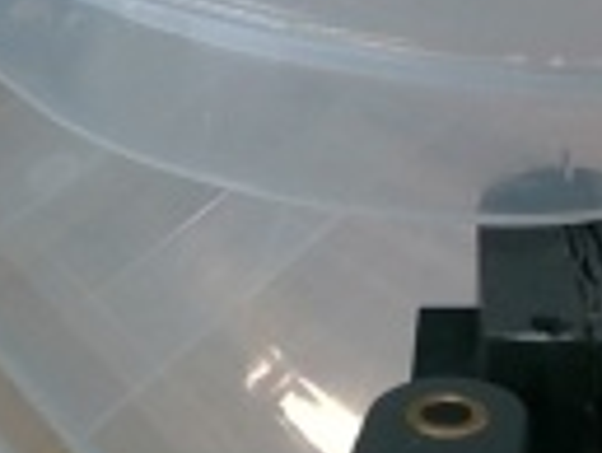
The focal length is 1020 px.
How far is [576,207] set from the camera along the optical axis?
0.11 metres

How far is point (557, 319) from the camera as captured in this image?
0.08 metres

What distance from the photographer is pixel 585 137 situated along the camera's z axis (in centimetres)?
10.2

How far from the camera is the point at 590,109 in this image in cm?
10.0
